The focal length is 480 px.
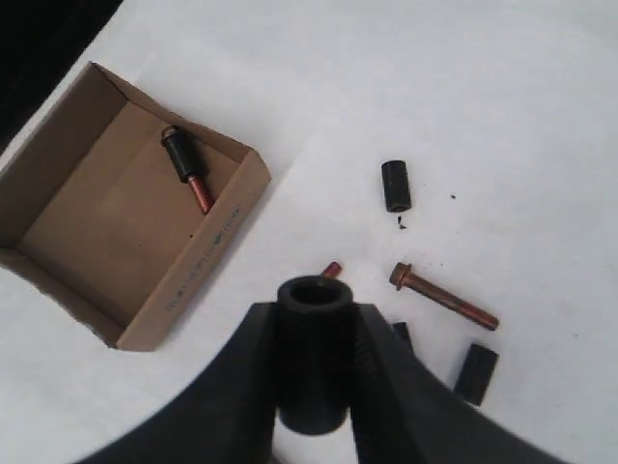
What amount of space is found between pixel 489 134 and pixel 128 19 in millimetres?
356

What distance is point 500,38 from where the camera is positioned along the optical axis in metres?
0.412

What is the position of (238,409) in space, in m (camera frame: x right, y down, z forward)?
(-0.011, 0.030, 0.072)

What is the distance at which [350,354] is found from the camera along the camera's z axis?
0.106m

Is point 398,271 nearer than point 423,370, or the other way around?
point 423,370

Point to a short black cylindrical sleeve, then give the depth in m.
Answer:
(312,373), 0.104 m

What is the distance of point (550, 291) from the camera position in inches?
13.79

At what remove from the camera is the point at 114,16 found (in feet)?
1.564

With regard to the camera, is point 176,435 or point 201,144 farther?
point 201,144

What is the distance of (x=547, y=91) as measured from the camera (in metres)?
0.392

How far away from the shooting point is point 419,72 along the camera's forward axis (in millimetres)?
413

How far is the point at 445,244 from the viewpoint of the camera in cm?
36.5

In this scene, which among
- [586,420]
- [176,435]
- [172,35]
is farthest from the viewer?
[172,35]

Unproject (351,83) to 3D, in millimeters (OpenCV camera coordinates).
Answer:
(37, -112, 417)

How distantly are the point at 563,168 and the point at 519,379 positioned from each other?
0.164 metres

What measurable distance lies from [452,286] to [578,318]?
0.089 metres

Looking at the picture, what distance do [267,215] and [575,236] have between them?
0.235 meters

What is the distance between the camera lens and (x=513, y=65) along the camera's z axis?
0.403 m
